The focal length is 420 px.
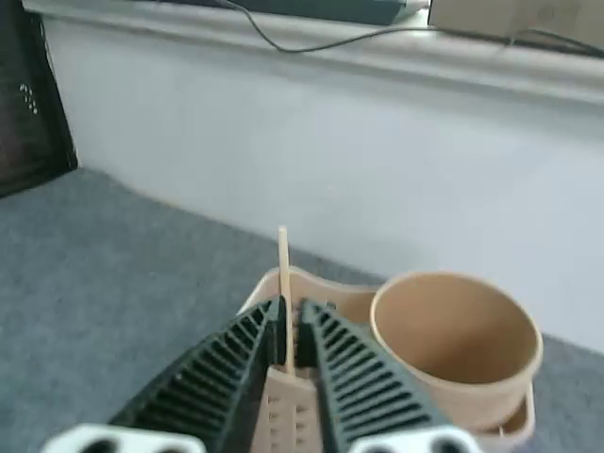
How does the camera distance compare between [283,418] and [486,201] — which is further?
[486,201]

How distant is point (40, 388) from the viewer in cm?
36.2

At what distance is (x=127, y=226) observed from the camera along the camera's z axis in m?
0.574

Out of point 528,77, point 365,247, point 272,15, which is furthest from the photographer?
point 365,247

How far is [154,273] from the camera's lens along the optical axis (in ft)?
1.621

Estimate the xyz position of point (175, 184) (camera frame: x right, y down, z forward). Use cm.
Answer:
(-19.7, -6.1, 61.0)

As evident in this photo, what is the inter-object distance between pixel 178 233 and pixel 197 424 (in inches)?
19.98

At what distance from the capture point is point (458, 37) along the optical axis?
0.326m

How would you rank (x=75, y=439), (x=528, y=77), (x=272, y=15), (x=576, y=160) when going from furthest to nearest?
(x=272, y=15) > (x=576, y=160) > (x=528, y=77) > (x=75, y=439)

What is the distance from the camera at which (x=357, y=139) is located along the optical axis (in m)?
0.435

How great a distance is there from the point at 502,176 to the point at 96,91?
536mm

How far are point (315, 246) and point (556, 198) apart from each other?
0.886 ft

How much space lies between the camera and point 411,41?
1.098 feet

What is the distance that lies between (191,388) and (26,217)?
24.02 inches

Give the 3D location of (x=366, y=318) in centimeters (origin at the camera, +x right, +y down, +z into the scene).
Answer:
(3.2, 5.5, 25.5)

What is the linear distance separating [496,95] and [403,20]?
0.102 metres

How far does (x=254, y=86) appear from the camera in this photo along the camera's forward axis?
1.523ft

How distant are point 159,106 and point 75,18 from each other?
14.4 centimetres

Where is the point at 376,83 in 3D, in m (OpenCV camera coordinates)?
(0.059, -0.134, 0.397)

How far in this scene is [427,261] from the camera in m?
0.467

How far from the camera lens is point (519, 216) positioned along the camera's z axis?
1.292 ft

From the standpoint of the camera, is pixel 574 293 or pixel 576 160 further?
pixel 574 293
